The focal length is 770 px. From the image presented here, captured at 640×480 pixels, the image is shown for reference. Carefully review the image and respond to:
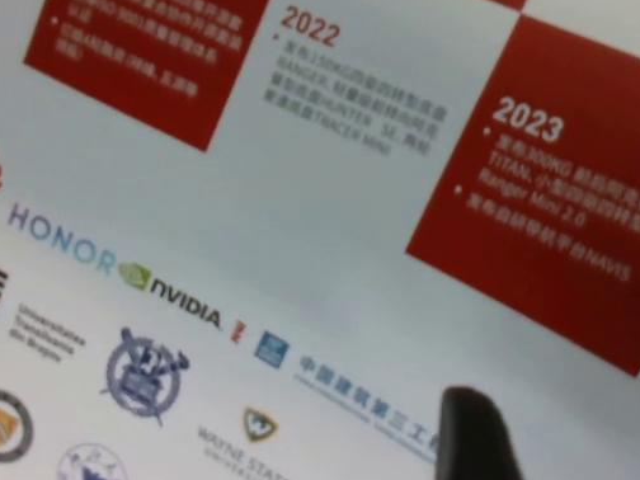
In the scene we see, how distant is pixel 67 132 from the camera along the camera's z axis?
185 millimetres

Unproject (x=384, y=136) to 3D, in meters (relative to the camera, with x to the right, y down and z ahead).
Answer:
(0.013, -0.021, 0.160)

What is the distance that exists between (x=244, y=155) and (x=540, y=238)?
0.214 ft

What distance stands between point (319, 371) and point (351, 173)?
0.142 feet

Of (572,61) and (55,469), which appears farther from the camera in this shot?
(55,469)

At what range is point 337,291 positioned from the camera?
0.164 m

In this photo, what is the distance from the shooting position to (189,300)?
0.578 feet

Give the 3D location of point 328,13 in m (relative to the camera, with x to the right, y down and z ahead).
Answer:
(0.002, -0.048, 0.163)

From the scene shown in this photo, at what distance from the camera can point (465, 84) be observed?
0.505ft

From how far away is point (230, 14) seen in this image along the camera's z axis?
0.560 ft

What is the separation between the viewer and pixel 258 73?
169 millimetres

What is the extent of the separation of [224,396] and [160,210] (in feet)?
0.149

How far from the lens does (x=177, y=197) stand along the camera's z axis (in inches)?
6.93

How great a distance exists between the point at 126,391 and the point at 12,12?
9.8cm

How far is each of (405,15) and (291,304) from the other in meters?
0.065

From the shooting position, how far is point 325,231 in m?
0.165

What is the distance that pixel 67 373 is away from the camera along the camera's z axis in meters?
0.188

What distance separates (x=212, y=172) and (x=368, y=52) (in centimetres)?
4.4

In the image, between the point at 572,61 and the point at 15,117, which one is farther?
the point at 15,117

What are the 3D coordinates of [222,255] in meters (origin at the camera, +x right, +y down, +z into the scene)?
(-0.022, 0.004, 0.173)
